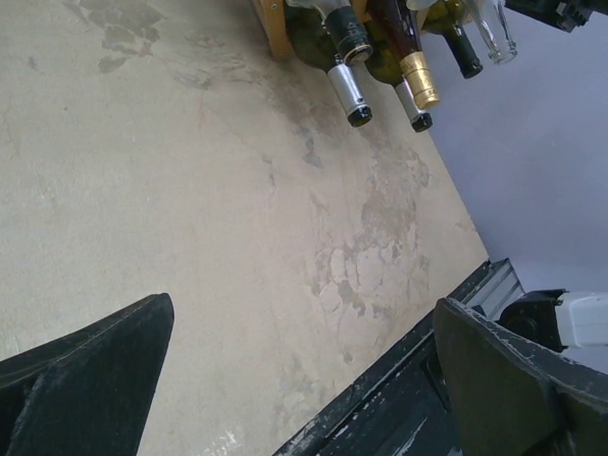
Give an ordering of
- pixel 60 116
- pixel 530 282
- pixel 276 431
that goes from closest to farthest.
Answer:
pixel 60 116 → pixel 276 431 → pixel 530 282

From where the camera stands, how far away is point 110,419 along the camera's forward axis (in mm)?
106

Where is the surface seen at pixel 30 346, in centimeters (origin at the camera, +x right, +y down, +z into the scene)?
(-17.5, 7.6, 28.7)

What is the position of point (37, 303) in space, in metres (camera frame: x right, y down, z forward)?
(-0.177, 0.050, 0.298)

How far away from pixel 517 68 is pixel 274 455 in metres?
0.708

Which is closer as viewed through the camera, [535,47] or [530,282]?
[535,47]

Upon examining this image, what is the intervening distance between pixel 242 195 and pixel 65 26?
212 millimetres

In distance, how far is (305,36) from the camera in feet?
1.624

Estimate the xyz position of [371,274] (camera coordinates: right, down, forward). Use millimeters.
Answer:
(85, 59, 546)

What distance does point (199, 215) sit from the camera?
0.410 m

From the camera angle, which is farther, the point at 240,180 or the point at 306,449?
the point at 240,180

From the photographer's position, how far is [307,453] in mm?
391

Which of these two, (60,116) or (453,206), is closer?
(60,116)

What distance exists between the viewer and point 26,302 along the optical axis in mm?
295

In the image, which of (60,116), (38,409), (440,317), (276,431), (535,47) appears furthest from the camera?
(535,47)

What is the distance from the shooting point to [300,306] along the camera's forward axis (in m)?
0.451

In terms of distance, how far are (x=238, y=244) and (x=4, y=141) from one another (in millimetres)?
199

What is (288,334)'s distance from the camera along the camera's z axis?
0.427m

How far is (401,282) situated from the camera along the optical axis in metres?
0.583

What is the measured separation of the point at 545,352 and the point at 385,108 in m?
0.679

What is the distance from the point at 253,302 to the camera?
41.4 cm

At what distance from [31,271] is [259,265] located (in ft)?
0.633

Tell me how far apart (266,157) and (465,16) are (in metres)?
0.391
